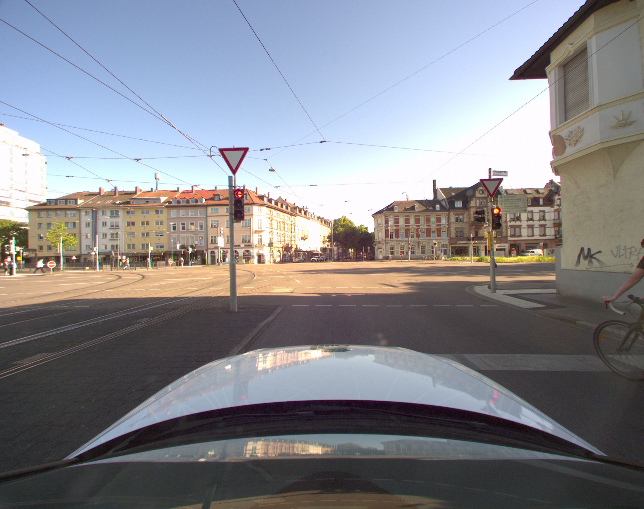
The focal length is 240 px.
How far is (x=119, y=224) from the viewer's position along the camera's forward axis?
5850cm

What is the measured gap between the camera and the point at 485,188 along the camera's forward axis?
9.05 meters

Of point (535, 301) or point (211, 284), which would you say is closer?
point (535, 301)

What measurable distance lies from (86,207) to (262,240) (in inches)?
1707

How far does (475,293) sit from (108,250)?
3021 inches

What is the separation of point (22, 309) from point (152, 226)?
2426 inches

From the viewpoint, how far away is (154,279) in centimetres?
1620

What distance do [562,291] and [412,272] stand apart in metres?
10.6

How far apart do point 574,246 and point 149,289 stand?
632 inches

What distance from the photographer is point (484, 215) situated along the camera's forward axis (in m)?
9.00

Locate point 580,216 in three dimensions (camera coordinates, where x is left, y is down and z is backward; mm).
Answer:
(-7374, -1051, -7003)

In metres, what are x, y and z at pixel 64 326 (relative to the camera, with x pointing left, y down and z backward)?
(5.52, 1.54, -5.08)

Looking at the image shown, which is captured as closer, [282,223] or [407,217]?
[407,217]

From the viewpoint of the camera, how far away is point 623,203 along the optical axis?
5960 mm

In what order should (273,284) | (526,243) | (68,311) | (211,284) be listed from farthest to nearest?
(526,243) > (211,284) > (273,284) > (68,311)

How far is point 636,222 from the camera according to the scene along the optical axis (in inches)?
225

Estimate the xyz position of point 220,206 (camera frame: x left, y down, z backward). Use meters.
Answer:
(25.70, -11.07, -58.26)

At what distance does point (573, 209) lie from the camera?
719 centimetres

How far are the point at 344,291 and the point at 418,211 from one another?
53.0 meters

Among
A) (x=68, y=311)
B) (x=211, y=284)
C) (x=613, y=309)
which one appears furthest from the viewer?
(x=211, y=284)

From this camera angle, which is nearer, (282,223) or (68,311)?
(68,311)

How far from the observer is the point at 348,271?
66.2 ft

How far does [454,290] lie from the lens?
970 cm
